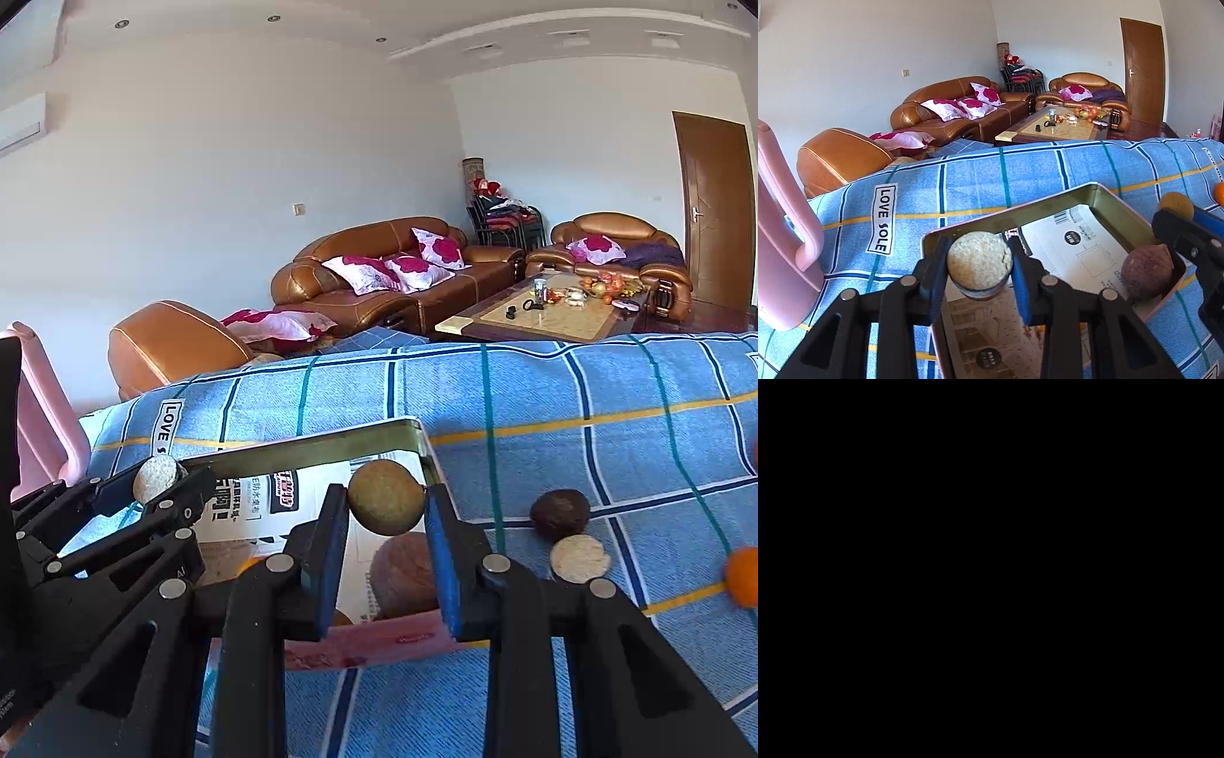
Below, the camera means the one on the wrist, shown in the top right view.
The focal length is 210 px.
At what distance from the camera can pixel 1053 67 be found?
3.334 m

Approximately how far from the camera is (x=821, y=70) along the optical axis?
1207 millimetres

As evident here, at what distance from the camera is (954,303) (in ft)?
0.517

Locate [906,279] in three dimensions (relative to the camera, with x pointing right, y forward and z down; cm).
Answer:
(-3.5, 7.5, 3.8)

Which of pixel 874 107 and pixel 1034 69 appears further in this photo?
pixel 1034 69

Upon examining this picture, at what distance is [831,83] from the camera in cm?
134.6

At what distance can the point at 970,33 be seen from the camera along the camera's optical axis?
2817mm

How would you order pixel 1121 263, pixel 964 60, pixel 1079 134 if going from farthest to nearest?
pixel 964 60 > pixel 1079 134 > pixel 1121 263

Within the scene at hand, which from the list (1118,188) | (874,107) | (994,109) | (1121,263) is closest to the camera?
(1121,263)

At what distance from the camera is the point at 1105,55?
2748mm

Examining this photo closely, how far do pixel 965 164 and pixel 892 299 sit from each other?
0.699 feet

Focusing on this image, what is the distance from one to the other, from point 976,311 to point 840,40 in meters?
2.489

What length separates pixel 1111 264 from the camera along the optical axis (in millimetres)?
170

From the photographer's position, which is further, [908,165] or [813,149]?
[813,149]

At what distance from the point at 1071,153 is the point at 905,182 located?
0.734 feet

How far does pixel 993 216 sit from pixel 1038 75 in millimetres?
3976

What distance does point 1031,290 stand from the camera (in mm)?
75

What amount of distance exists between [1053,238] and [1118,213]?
77mm

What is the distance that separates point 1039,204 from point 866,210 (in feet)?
0.697

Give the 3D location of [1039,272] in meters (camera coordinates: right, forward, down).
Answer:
(0.022, 0.086, 0.038)

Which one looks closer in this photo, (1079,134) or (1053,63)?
(1079,134)

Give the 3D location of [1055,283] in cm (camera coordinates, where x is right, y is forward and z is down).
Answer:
(2.8, 7.7, 3.9)

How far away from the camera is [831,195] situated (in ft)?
0.838
